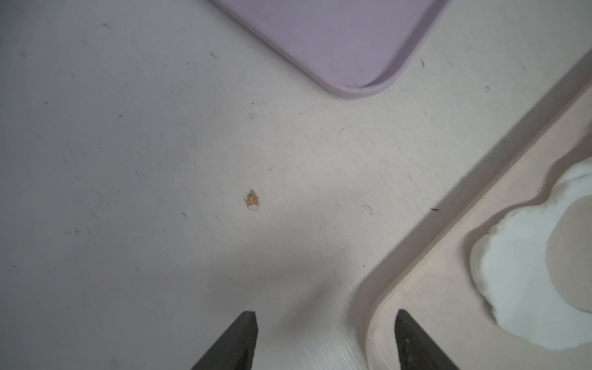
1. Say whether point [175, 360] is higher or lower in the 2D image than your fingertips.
lower
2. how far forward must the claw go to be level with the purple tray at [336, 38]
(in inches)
4.0 inches
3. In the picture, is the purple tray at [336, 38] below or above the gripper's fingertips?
above
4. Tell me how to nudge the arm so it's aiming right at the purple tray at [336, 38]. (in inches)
0.9 inches to the right; 4.3 inches up
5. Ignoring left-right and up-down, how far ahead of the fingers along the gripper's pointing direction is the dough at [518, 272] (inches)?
1.2 inches
